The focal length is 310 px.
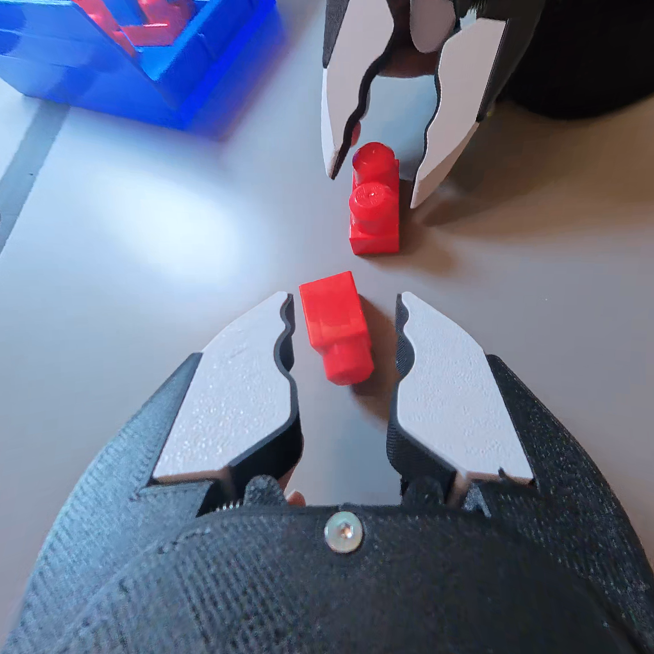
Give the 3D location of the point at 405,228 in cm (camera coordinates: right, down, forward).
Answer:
(5.6, -6.9, 21.3)

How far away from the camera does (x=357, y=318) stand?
0.164 meters

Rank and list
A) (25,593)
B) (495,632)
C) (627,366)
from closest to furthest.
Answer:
(495,632)
(627,366)
(25,593)

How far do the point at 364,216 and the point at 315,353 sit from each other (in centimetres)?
8.9

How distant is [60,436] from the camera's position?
0.733 ft

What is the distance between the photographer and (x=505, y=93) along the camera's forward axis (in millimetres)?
229

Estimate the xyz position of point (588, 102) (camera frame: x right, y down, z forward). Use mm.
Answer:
(178, -153, 197)

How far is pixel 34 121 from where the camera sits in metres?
0.362

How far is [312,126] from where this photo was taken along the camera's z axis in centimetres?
26.5

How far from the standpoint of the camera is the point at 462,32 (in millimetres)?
146

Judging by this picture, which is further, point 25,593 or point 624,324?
point 25,593

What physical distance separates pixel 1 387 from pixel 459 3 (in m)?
0.377

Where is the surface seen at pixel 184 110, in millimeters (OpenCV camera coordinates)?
(-126, -195, 285)

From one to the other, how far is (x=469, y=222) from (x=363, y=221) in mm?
76

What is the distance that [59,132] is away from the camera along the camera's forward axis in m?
0.344

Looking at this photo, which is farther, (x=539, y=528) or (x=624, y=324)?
(x=624, y=324)

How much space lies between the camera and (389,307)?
0.198m

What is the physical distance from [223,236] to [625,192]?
0.277m

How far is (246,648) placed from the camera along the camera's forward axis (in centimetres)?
4.1

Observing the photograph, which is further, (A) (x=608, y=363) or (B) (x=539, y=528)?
(A) (x=608, y=363)

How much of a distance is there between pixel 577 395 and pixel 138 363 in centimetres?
27.1

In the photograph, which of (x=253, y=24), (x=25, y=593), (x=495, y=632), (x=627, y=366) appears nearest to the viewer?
(x=495, y=632)
